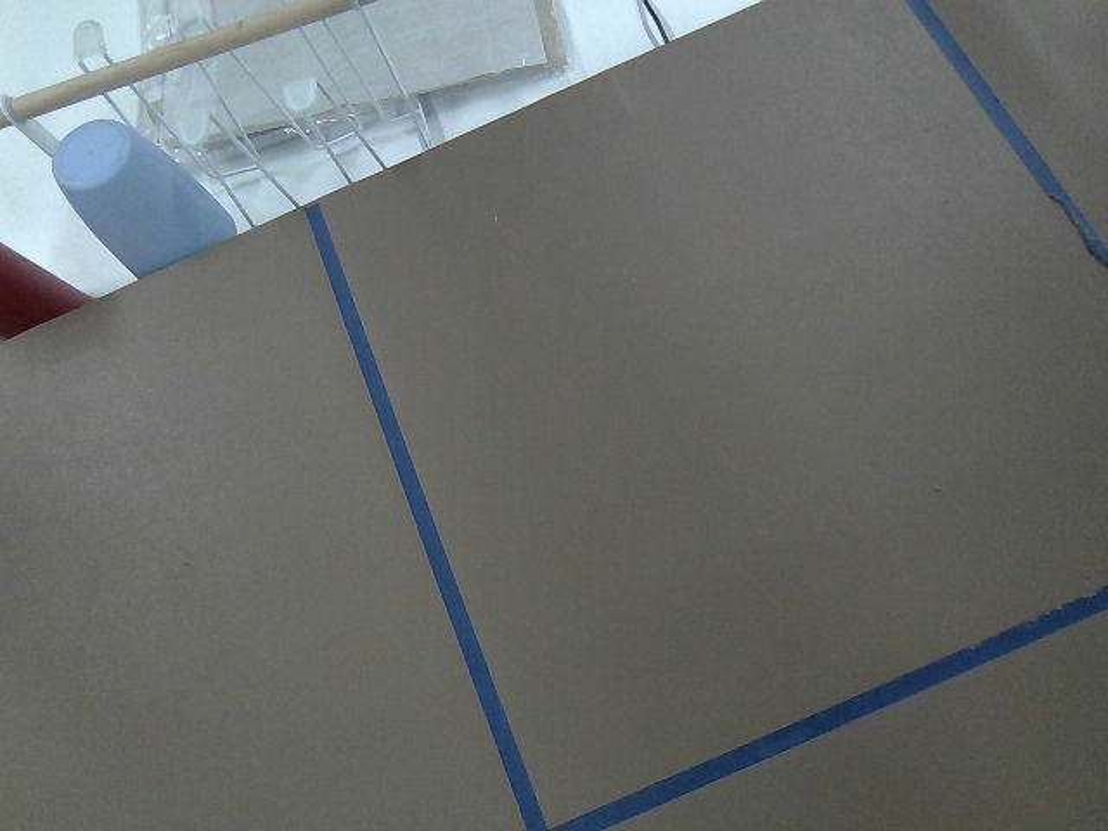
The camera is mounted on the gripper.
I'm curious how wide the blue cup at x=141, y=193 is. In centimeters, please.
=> Close to 6.7 centimetres.
